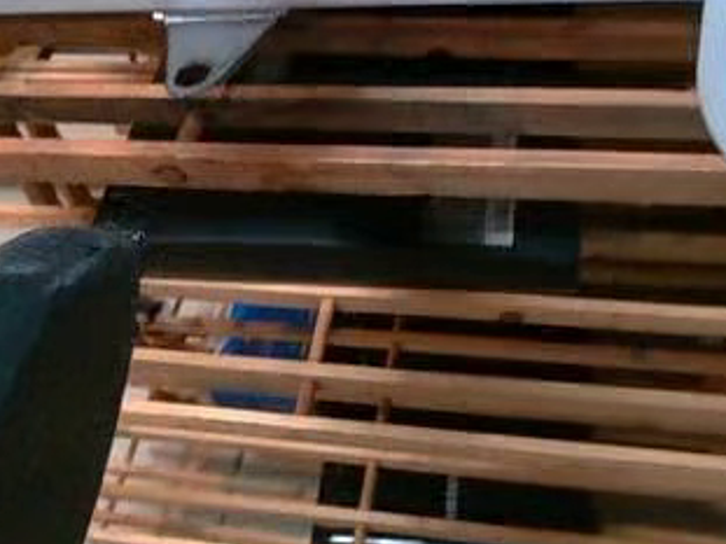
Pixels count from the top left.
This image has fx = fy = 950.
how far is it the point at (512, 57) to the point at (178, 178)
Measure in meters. 0.118m.
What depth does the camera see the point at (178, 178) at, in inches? 12.0in.
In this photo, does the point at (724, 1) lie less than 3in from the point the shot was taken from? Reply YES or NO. NO.
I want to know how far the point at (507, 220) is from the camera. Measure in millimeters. 453mm.
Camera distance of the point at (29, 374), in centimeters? 7.0cm.
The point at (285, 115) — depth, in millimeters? 306mm.
